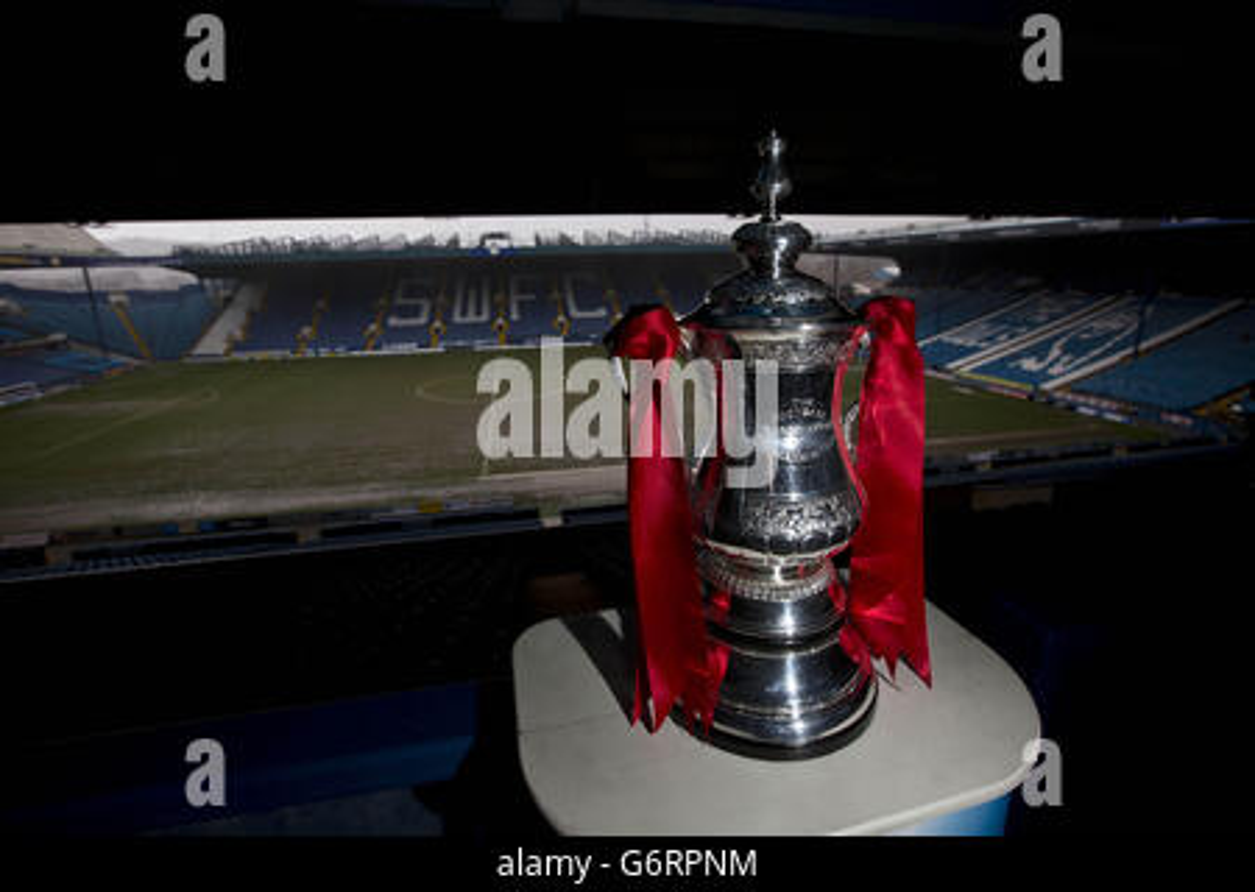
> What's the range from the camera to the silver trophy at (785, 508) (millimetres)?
813 millimetres.
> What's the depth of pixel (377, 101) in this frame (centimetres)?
100.2 centimetres.
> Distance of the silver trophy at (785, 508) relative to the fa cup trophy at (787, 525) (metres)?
0.020 metres.
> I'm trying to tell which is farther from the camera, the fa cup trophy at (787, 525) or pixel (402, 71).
Pixel (402, 71).
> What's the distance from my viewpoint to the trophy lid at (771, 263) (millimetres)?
796 millimetres.
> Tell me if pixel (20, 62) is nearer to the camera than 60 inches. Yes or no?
Yes.
